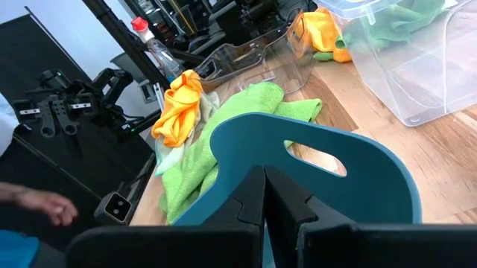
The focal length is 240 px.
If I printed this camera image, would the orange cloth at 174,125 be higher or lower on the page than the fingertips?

higher

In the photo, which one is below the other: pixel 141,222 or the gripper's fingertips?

pixel 141,222

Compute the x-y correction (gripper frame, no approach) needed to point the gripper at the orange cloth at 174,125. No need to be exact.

left: 161 mm, down: 113 mm

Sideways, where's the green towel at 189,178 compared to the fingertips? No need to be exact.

left: 79 mm

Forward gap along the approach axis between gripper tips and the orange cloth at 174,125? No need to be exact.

403 mm

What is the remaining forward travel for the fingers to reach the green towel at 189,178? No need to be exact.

172 mm

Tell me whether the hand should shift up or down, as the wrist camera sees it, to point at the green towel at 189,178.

down

